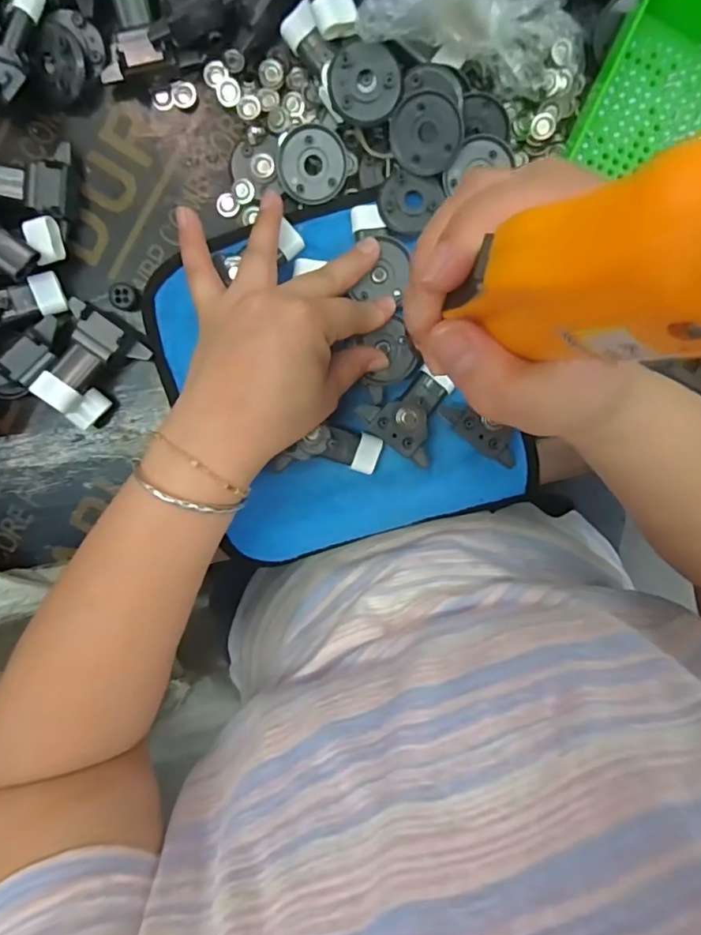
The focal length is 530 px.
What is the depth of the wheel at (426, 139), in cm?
30.9
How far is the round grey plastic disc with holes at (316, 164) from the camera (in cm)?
32.3
